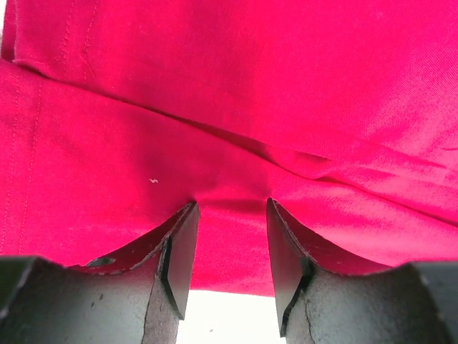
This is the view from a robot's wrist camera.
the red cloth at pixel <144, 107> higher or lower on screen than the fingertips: Higher.
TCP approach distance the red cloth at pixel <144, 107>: 0.8 in.
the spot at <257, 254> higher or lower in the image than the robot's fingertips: Lower.
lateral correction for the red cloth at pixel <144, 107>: Left.
